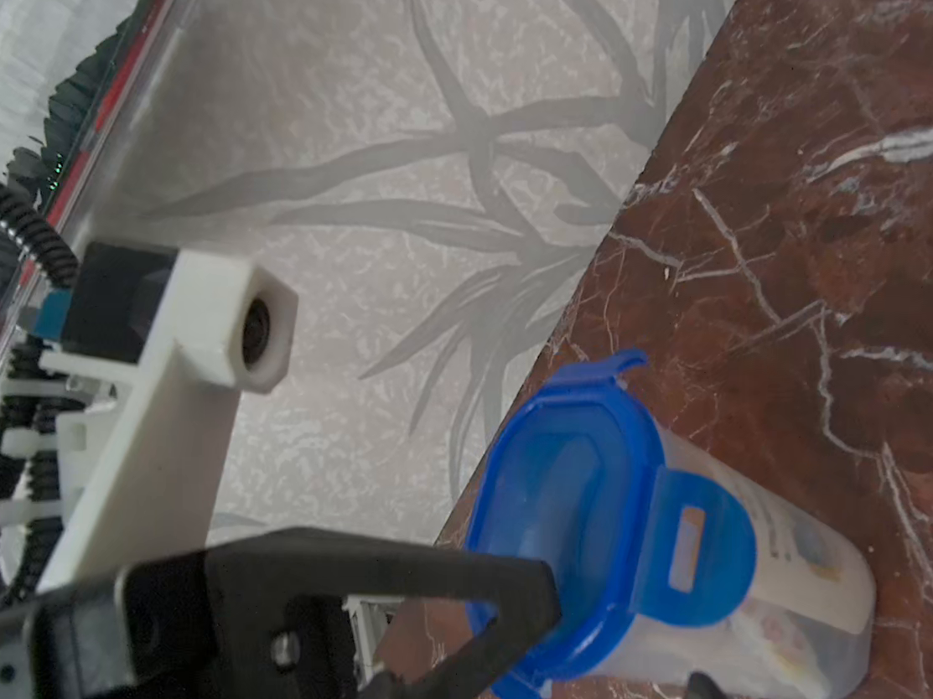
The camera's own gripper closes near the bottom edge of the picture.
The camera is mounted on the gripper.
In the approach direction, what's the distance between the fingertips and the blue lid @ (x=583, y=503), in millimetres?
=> approx. 71 millimetres
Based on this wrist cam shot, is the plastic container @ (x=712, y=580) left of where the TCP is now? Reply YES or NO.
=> NO
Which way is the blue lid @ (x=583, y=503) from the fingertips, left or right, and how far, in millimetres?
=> right 13 millimetres
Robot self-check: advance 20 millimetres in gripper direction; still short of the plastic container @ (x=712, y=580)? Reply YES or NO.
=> YES
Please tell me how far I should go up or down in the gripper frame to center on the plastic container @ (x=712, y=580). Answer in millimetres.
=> down 31 millimetres
